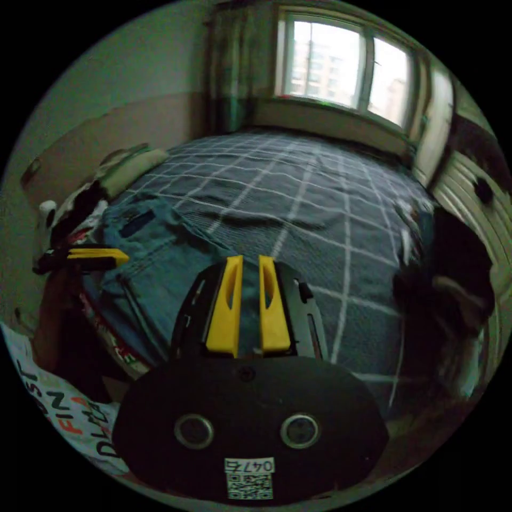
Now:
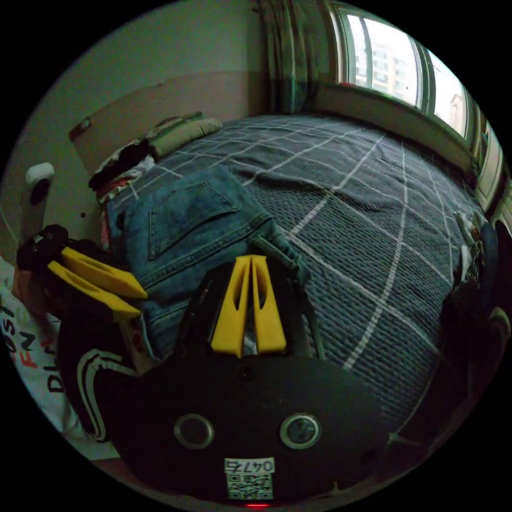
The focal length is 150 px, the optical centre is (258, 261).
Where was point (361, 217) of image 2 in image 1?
[315, 237]
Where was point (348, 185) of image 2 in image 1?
[300, 210]
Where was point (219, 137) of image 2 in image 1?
[169, 170]
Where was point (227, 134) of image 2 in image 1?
[176, 166]
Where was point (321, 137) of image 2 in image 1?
[267, 160]
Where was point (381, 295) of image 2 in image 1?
[343, 292]
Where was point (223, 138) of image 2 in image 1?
[174, 171]
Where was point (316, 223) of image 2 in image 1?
[283, 252]
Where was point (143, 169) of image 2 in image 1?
[98, 216]
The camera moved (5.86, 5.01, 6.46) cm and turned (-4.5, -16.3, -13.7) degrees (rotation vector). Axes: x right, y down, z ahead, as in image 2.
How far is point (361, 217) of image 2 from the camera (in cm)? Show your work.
In image 1: (315, 237)
Lens distortion: too large to triangulate
Depth by eye ≈ 27.0 cm
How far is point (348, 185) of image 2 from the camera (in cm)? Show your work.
In image 1: (300, 210)
Lens distortion: too large to triangulate
Depth by eye ≈ 33.1 cm
